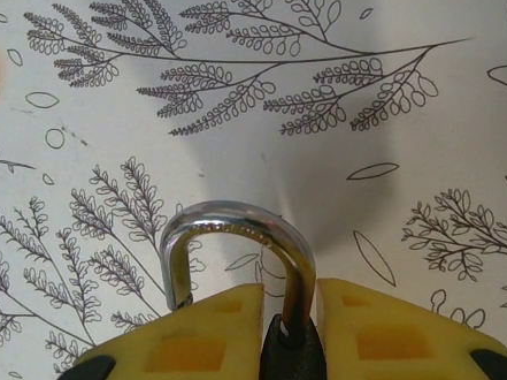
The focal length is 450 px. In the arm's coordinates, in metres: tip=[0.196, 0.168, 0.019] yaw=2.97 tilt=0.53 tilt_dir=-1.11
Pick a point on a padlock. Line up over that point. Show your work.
Padlock: at (293, 363)
Spot straight below the gripper: (290, 303)
Offset right in the image: about 0.006 m
Offset up in the image: about -0.005 m
Image right, in the arm's axes = (cos(yaw), sin(yaw)) = (cos(2.97), sin(2.97)) = (-0.985, 0.171)
Image up, in the arm's axes = (-sin(yaw), cos(yaw)) = (-0.171, -0.985)
Move = offset right * image right + offset up * image up = 0.006 * (-0.985, 0.171) + (-0.005) * (-0.171, -0.985) = (-0.005, 0.006) m
Goal = tip + move = (0.196, 0.168) + (-0.005, 0.006) = (0.191, 0.174) m
Distance to move = sqrt((-0.005)^2 + 0.006^2) = 0.008 m
Lined up to begin with (within 0.02 m)? 0.008 < 0.02, so yes
